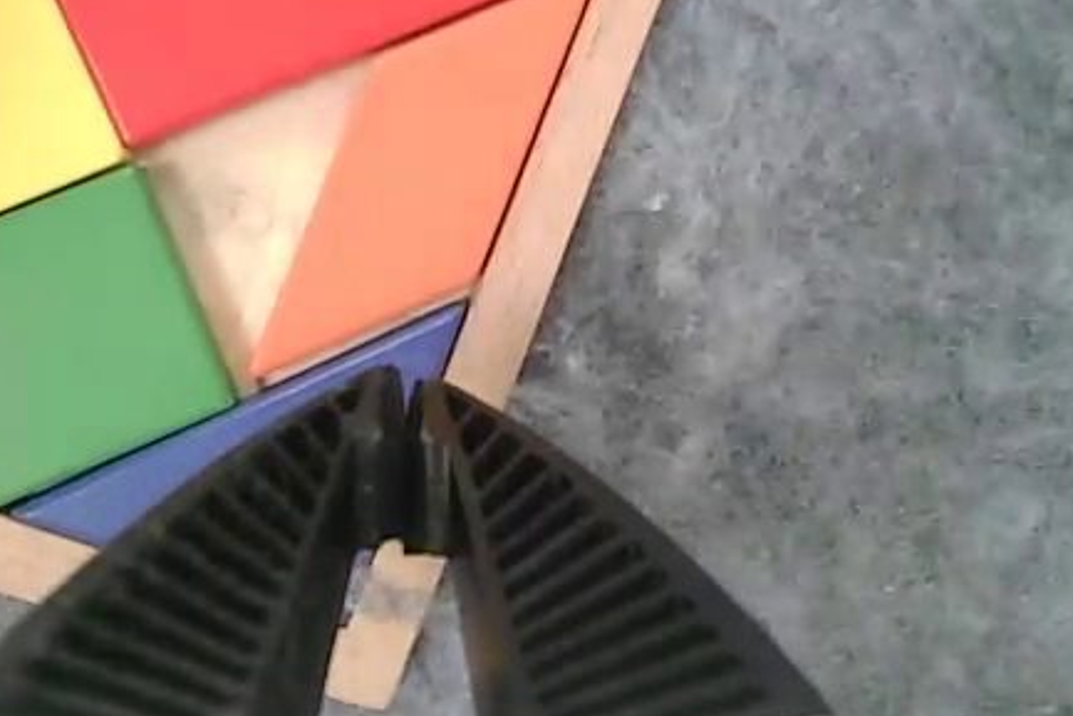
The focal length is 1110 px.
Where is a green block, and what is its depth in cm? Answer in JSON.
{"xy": [53, 320], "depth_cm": 15.0}
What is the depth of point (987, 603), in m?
0.181
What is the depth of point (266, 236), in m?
0.159
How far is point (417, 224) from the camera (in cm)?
15.9
